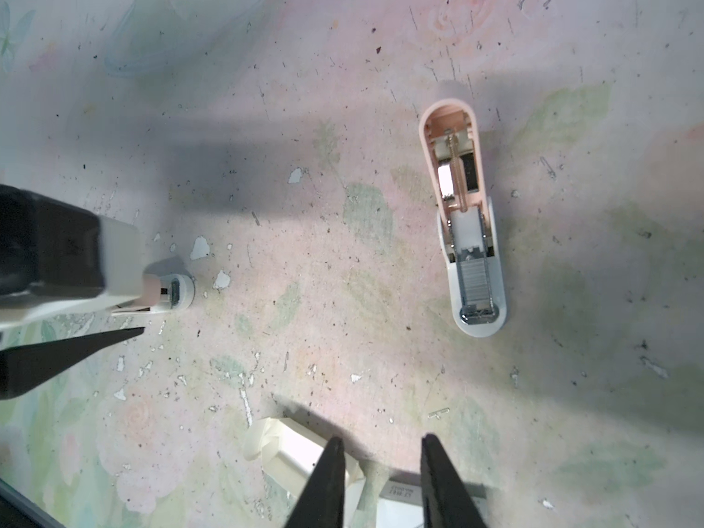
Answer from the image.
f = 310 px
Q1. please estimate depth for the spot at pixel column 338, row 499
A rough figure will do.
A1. about 76 mm

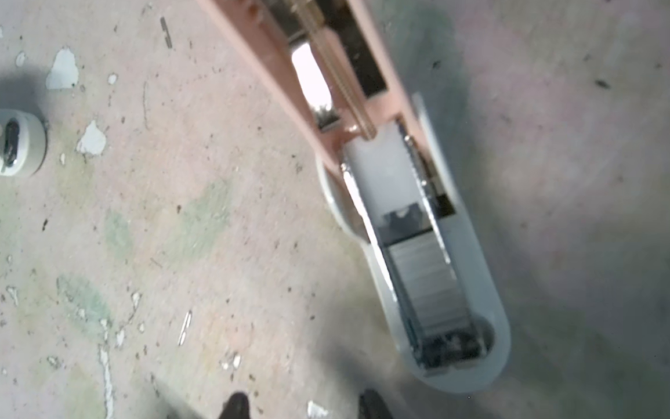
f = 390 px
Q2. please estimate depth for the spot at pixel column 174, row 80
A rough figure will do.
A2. about 136 mm

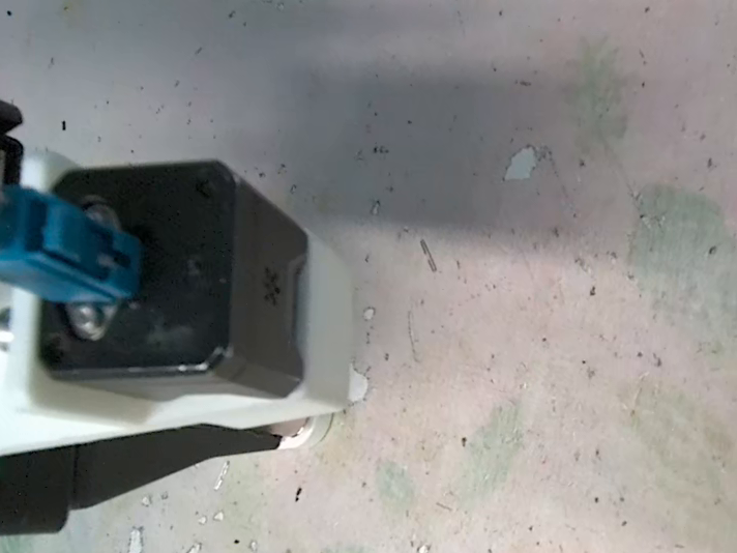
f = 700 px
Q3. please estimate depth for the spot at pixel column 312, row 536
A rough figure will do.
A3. about 255 mm

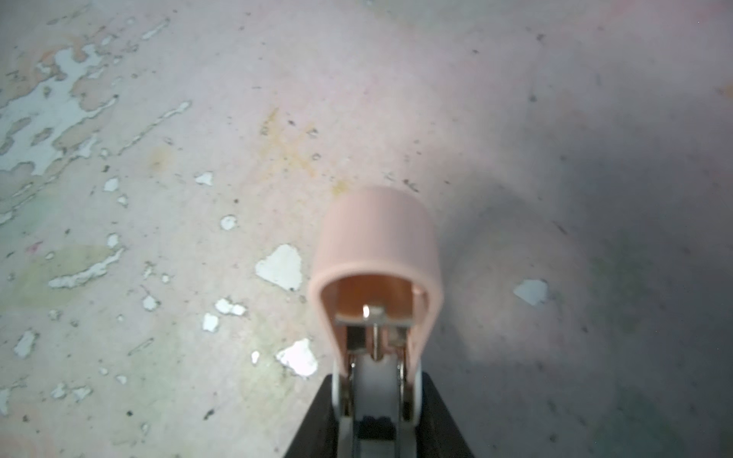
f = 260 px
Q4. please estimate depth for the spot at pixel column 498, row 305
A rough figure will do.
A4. about 99 mm

